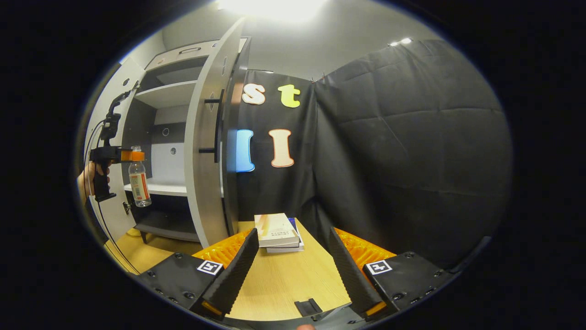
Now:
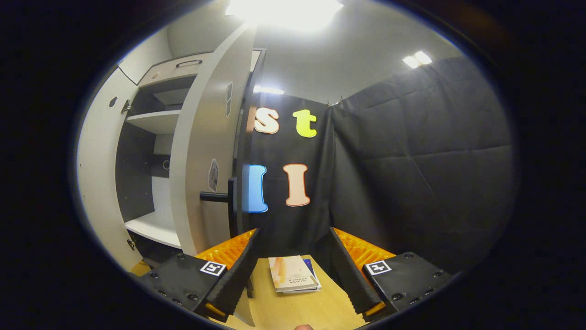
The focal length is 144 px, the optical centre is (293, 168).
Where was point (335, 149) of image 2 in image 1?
[317, 118]
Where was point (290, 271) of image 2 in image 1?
[273, 225]
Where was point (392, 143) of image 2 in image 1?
[365, 107]
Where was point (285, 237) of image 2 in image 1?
[272, 197]
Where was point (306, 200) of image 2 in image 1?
[291, 161]
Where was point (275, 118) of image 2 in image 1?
[262, 92]
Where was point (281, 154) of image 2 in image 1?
[267, 121]
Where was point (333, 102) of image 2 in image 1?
[316, 78]
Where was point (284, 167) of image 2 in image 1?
[270, 132]
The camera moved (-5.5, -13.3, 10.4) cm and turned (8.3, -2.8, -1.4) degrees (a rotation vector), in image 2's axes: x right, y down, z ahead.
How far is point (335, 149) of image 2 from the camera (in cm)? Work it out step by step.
Match in image 1: (317, 118)
Lens distortion: too large to triangulate
Depth by eye ≈ 103.5 cm
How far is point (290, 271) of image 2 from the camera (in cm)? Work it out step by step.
Match in image 1: (273, 225)
Lens distortion: too large to triangulate
Depth by eye ≈ 48.3 cm
